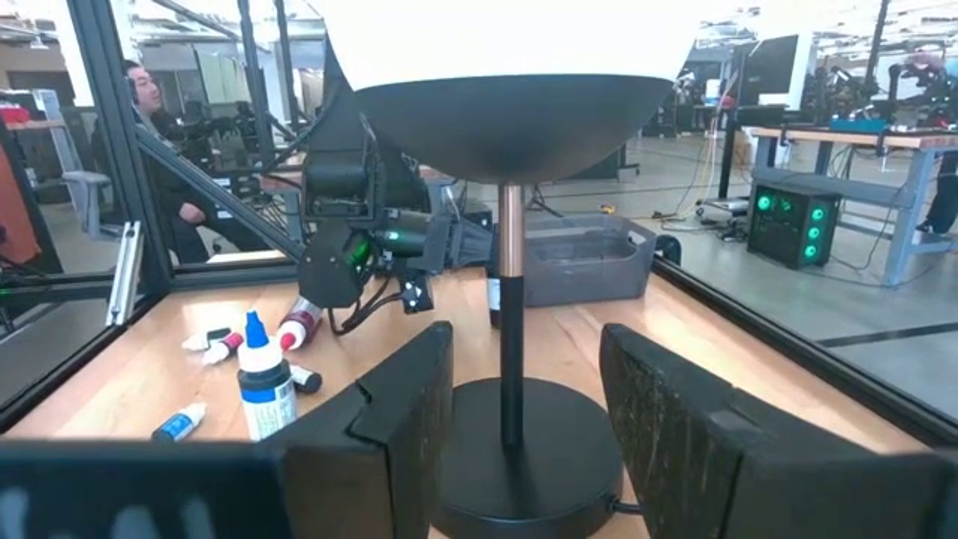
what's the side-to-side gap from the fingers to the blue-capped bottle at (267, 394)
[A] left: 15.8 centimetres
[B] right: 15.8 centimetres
A
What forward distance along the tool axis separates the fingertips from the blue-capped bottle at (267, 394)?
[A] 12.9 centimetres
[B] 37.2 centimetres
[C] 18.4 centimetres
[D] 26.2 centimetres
C
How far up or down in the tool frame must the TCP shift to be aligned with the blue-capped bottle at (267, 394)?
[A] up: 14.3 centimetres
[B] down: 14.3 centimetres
B
